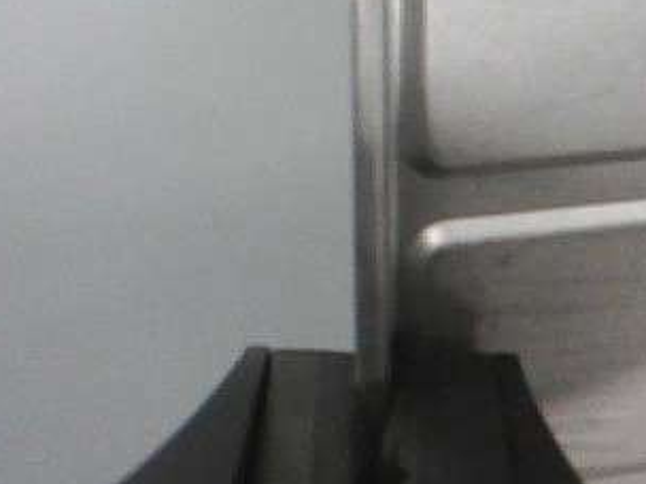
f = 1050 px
So how far away from us is the spot at pixel 423,327 in this picture (cm)?
About 11.7 centimeters.
If I'm looking through this camera, how far away is the spot at pixel 511,285 (cm)?
Roughly 11.2 centimeters.
distance camera the spot at pixel 615,83
In cm, please.
Depth: 10.3 centimeters.
Camera-to-spot at pixel 355,444 range (cm)?
Approximately 10.6 centimeters.
Guess how far the spot at pixel 525,423 is from the lens. In cm, please.
Looks like 10.0 centimeters.
